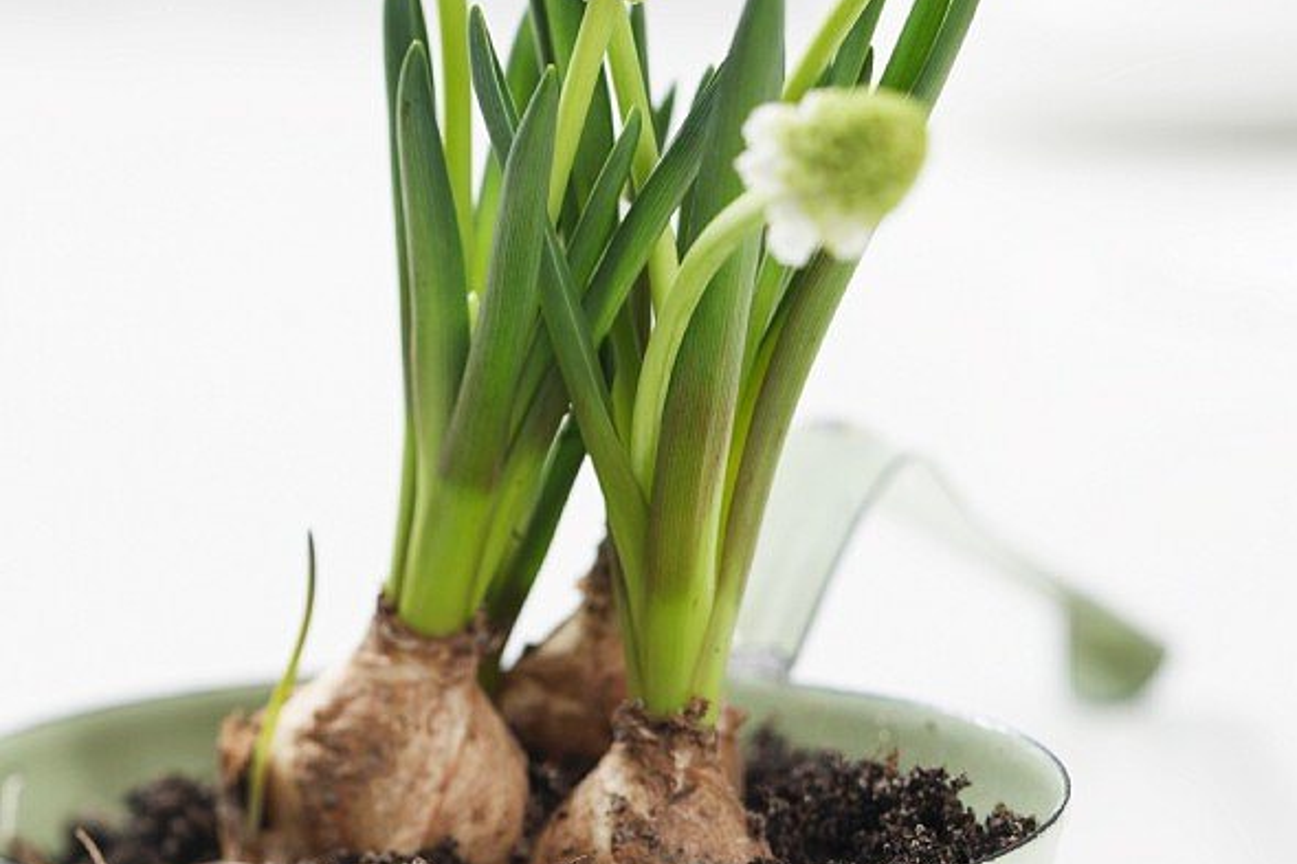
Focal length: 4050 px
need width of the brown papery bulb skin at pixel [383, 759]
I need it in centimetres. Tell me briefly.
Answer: 2.9 cm or so.
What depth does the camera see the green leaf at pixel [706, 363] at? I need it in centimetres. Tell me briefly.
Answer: Around 37.3 cm.
